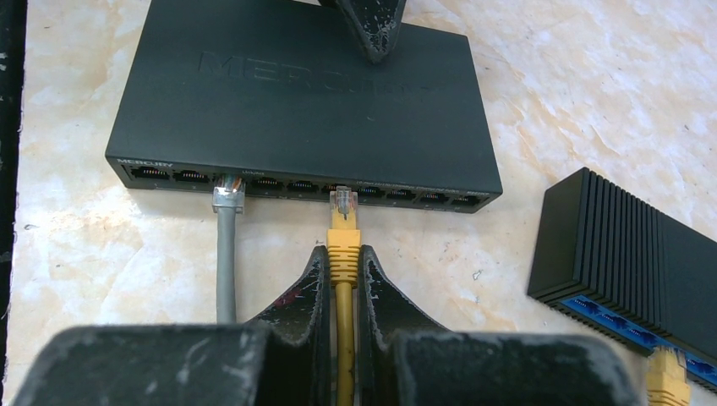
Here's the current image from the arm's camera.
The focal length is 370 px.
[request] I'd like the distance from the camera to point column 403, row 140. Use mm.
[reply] 160 mm
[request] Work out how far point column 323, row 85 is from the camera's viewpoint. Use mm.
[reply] 161 mm
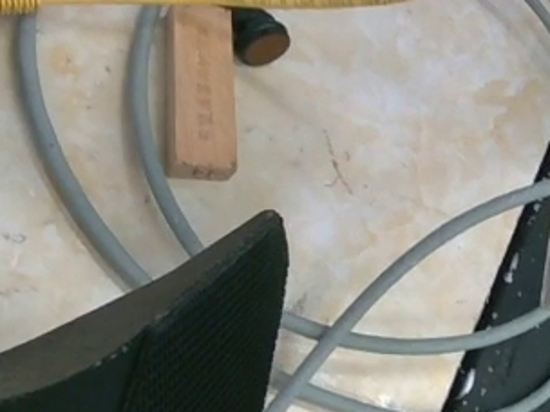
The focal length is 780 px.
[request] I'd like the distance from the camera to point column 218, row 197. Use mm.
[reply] 333 mm
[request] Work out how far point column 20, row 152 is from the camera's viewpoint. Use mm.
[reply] 312 mm
